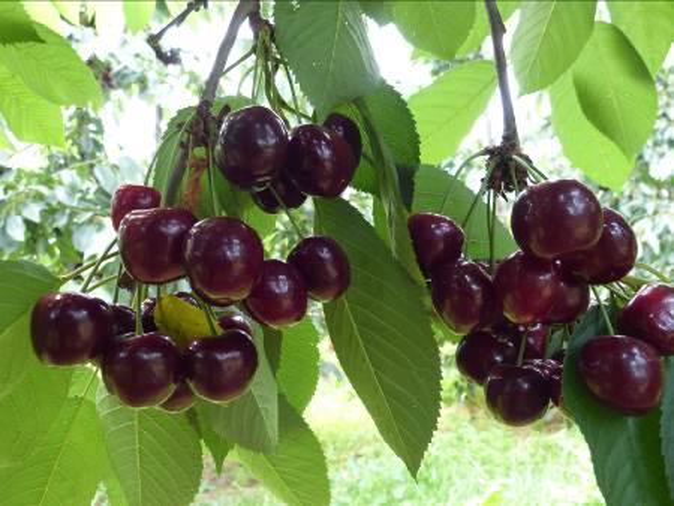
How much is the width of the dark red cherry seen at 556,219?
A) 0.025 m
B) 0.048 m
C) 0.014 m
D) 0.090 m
A) 0.025 m
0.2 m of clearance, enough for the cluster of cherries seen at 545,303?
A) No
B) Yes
B) Yes
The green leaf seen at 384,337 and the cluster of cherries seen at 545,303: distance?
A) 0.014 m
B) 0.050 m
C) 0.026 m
B) 0.050 m
